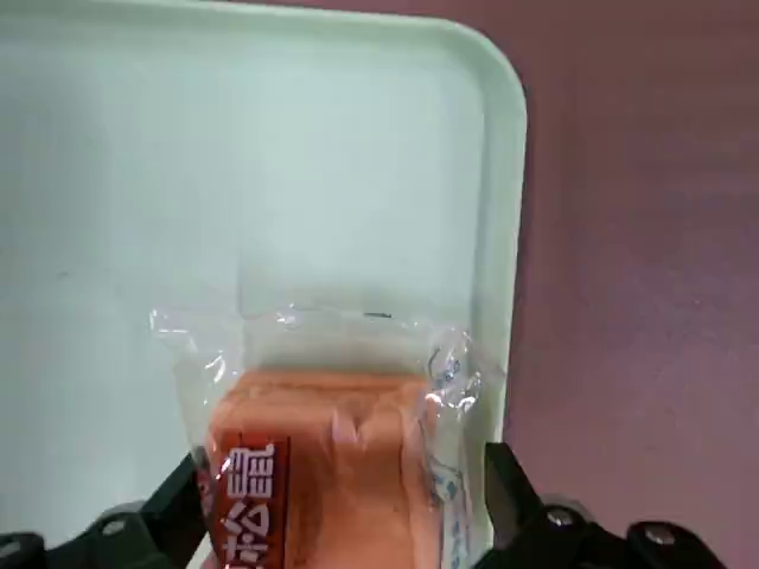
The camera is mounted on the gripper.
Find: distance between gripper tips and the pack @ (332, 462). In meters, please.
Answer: Something like 0.025 m.
